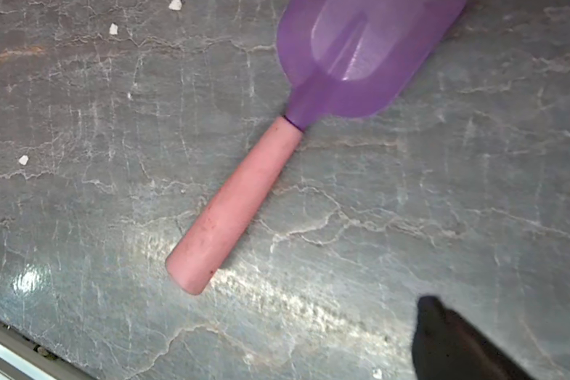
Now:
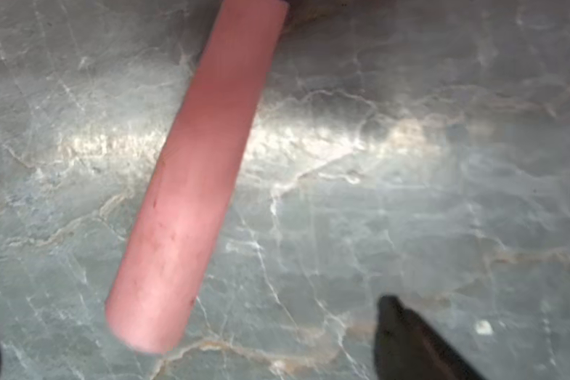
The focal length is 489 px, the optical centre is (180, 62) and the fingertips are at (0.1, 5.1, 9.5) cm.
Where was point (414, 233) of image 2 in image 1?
[346, 292]
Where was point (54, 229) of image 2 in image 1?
[148, 219]
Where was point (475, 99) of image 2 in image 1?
[393, 221]
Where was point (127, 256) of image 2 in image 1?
[187, 233]
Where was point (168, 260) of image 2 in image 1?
[207, 239]
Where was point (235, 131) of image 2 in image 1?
[262, 188]
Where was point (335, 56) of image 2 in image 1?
[324, 171]
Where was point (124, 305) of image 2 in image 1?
[179, 257]
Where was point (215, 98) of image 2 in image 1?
[256, 167]
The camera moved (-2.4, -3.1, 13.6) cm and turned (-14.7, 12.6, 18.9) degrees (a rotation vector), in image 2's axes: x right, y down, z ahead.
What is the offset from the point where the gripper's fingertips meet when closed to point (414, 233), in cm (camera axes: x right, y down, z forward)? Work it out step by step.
Match in image 1: (346, 292)
Lens distortion: small
With the camera's turn undone = (346, 292) rotated by (14.7, -12.6, -18.9) degrees = (265, 106)
Disparity in x = 265 - 414 = -149 px
Pixels from centre = 265 - 180 = 85 px
Depth = (focal length * move right - pixels from centre * move ahead) / disparity = (489 * (-2.4) - 85 * 13.6) / (-149) = (-1173.6 - 1156) / (-149) = -2329.6 / (-149) = 15.6 cm
Right of the camera ≈ 7.5 cm
Down from the camera ≈ 5.1 cm
Offset = (right, down, depth) - fingertips = (7.5, 5.1, 15.6) - (0.1, 5.1, 9.5) = (7.4, 0.0, 6.1) cm
Would closing now pinch that exact spot? no
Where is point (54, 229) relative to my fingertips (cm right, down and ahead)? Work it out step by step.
Match in image 1: (148, 219)
Lens distortion: small
With the camera's turn undone = (148, 219) rotated by (14.7, -12.6, -18.9) degrees = (75, 112)
Disparity in y = 112 - 229 = -117 px
Pixels from centre = 112 - 62 = 50 px
Depth = (focal length * move down - pixels from centre * move ahead) / disparity = (489 * (-3.1) - 50 * 13.6) / (-117) = (-1515.9 - 680) / (-117) = -2195.9 / (-117) = 18.8 cm
Right of the camera ≈ -4.9 cm
Down from the camera ≈ 6.0 cm
Offset = (right, down, depth) - fingertips = (-4.9, 6.0, 18.8) - (0.1, 5.1, 9.5) = (-5.0, 0.9, 9.3) cm
Would closing now pinch that exact spot? no
